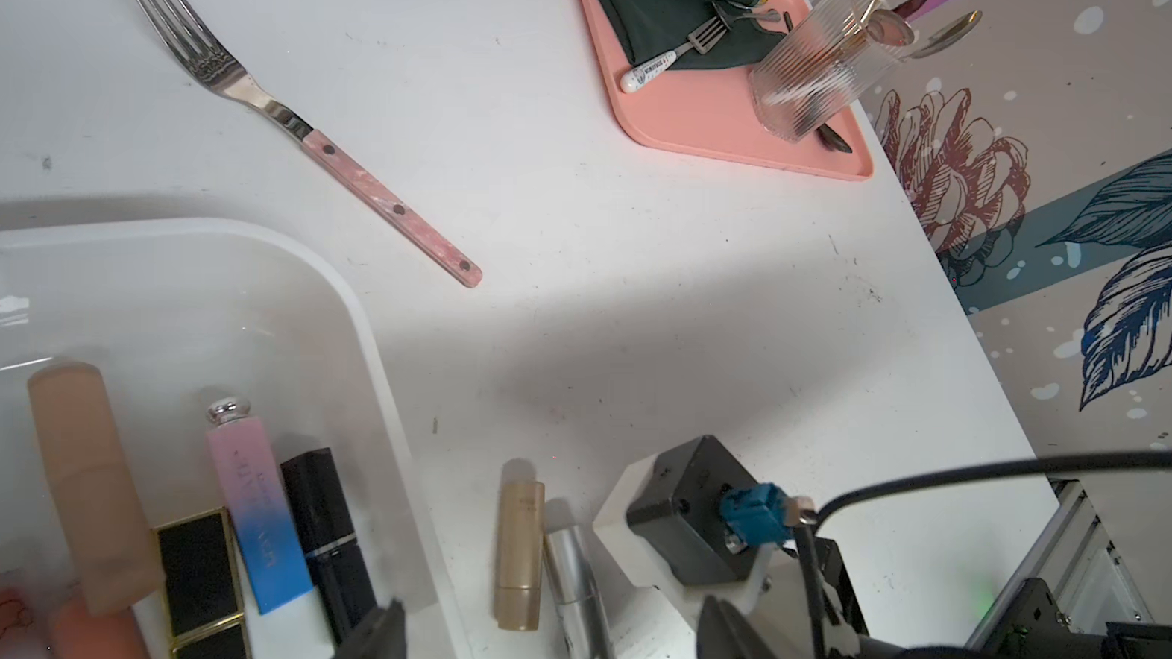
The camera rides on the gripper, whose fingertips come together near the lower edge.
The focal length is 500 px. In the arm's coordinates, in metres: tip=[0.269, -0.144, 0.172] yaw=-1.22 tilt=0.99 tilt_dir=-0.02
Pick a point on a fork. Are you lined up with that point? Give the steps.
Fork: at (191, 43)
Going straight down, the gripper lands at: (383, 600)
Error right in the image ≈ -0.129 m
Error up in the image ≈ 0.243 m
Image right, in the arm's axes = (cos(yaw), sin(yaw)) = (cos(-1.22), sin(-1.22)) = (0.344, -0.939)
Image up, in the arm's axes = (-sin(yaw), cos(yaw)) = (0.939, 0.344)
Move = error right × image right + error up × image up = -0.129 × (0.344, -0.939) + 0.243 × (0.939, 0.344) = (0.184, 0.205) m
Target = tip + move = (0.269, -0.144) + (0.184, 0.205) = (0.453, 0.061) m
Length of the move = √(0.184² + 0.205²) = 0.275 m
Lined up (within 0.02 m)? 0.275 ≥ 0.02, so no
